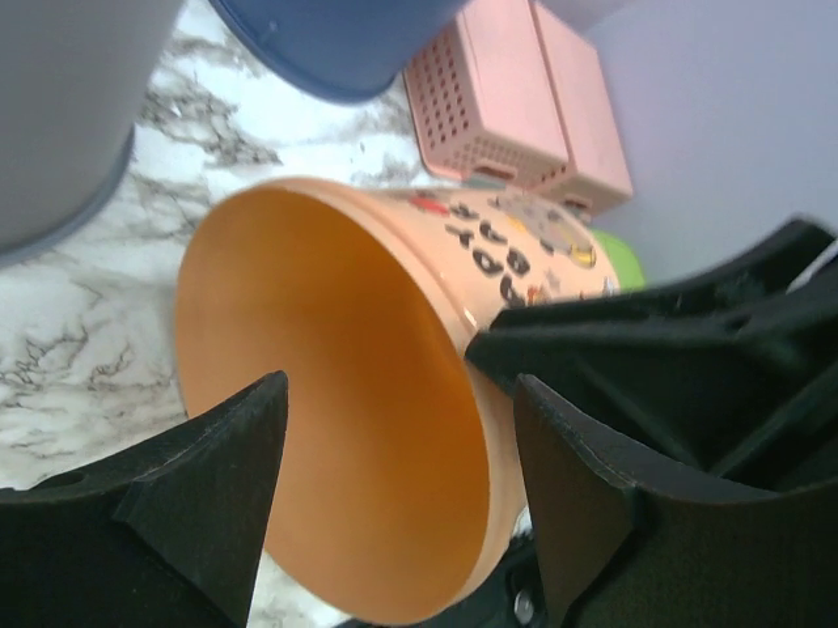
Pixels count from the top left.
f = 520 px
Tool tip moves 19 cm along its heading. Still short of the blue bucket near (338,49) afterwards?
Yes.

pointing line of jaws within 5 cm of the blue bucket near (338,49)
No.

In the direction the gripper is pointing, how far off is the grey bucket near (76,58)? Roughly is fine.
~11 cm.

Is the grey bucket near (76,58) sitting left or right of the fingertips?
Left.

